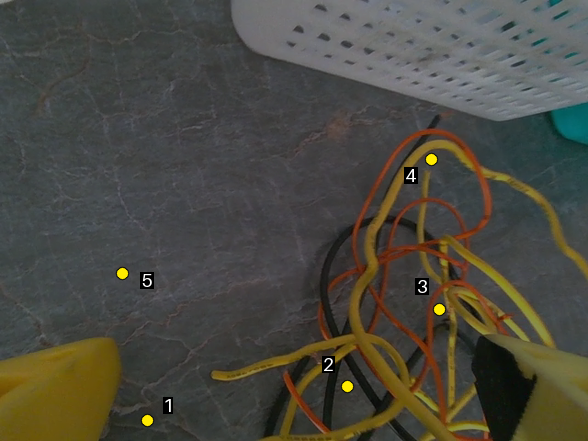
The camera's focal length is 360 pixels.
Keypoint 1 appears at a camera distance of 113mm.
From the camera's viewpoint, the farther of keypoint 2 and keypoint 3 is keypoint 3.
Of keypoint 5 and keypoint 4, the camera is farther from keypoint 4.
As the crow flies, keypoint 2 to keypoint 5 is 98mm.
